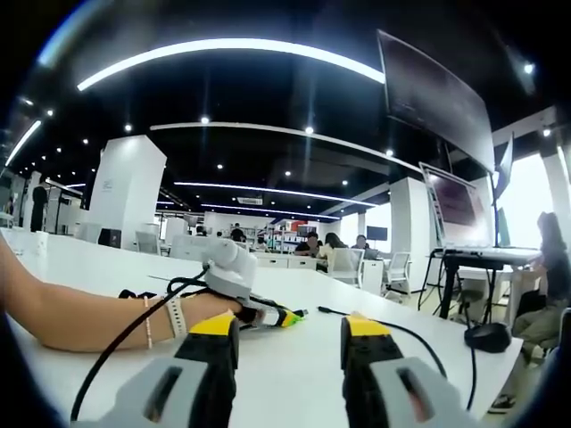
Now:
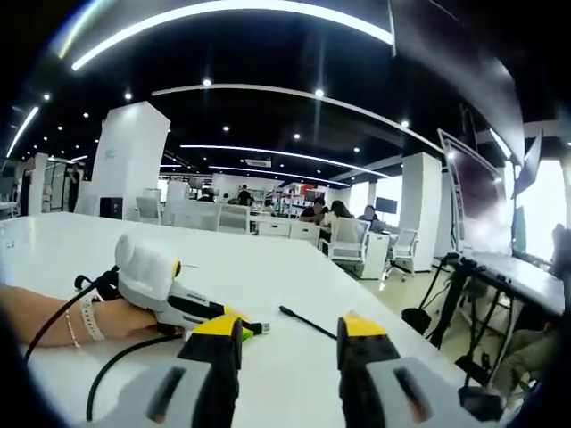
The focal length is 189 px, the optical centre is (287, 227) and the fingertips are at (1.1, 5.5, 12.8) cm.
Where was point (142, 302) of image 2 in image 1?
[233, 292]
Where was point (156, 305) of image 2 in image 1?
[246, 293]
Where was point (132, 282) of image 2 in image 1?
[230, 274]
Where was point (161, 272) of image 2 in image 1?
[253, 268]
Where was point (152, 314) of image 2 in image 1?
[238, 302]
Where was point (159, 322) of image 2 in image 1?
[243, 308]
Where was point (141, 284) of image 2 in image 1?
[238, 276]
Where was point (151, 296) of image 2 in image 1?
[244, 285]
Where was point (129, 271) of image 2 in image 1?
[231, 266]
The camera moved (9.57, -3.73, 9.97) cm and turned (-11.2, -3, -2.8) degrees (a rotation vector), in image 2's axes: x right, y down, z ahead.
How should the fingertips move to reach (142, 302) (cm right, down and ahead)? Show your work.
Match in image 1: (233, 292)
Lens distortion: too large to triangulate
Depth ≈ 14.3 cm
Right of the camera ≈ -15.4 cm
Down from the camera ≈ 8.0 cm
Offset = (right, down, depth) − fingertips = (-15.4, 8.0, 14.3) − (1.1, 5.5, 12.8) = (-16.5, 2.5, 1.5) cm
Is that point where the fingertips would close? no
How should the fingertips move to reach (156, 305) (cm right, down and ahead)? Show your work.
Match in image 1: (246, 293)
Lens distortion: too large to triangulate
Depth ≈ 15.0 cm
Right of the camera ≈ -13.8 cm
Down from the camera ≈ 8.2 cm
Offset = (right, down, depth) − fingertips = (-13.8, 8.2, 15.0) − (1.1, 5.5, 12.8) = (-14.9, 2.7, 2.2) cm
Is that point where the fingertips would close? no
